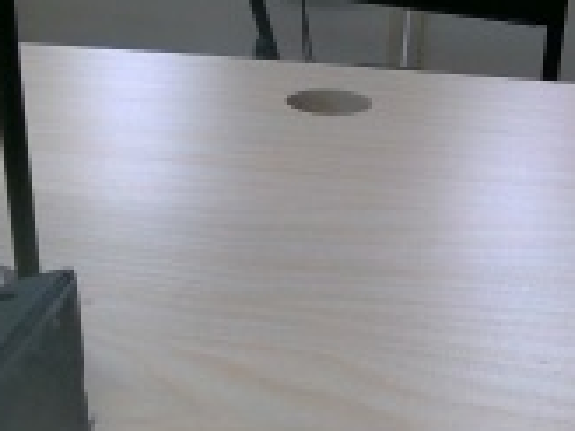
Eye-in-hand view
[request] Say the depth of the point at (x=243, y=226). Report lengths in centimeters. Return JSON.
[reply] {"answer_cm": 29.8}
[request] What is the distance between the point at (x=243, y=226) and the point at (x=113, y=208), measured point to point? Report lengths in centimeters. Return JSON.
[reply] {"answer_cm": 5.5}
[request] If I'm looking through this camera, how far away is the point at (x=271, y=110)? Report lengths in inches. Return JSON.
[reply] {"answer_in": 16.8}
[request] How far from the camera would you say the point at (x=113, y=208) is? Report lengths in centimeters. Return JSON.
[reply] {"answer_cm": 31.0}
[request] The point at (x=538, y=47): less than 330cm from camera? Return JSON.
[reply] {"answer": true}
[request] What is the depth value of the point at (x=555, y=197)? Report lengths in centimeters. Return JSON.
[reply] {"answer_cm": 33.1}
